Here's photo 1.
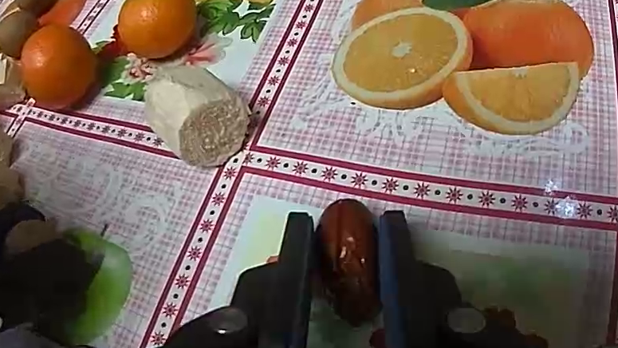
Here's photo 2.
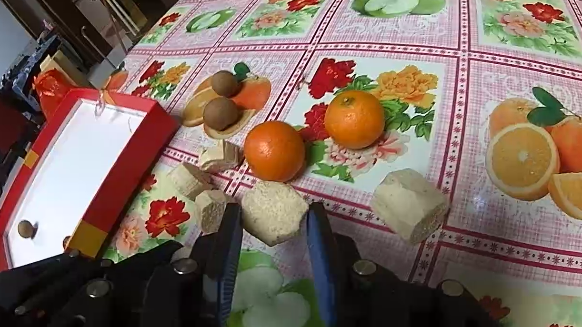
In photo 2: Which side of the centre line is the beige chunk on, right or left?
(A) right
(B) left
A

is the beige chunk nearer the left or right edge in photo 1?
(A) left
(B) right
A

